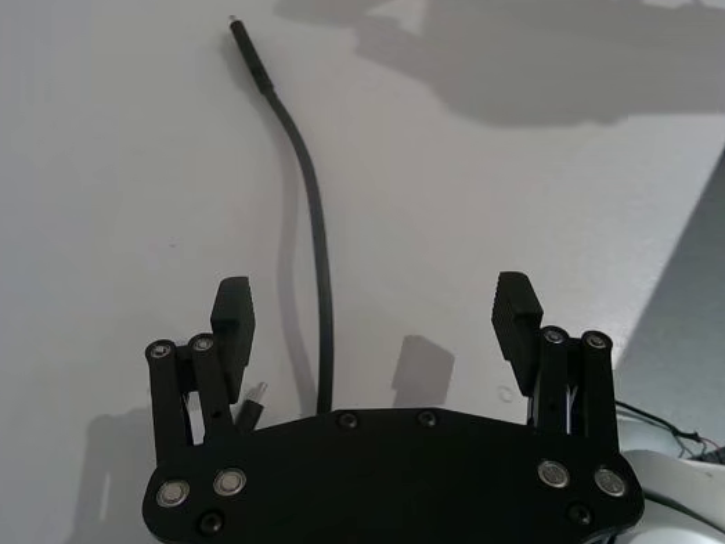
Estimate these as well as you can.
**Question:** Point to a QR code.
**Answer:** This photo doesn't show any QR code.

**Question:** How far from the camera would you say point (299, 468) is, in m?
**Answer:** 0.106 metres

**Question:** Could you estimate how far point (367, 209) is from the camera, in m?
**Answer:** 0.239 metres

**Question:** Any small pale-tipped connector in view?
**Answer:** Yes

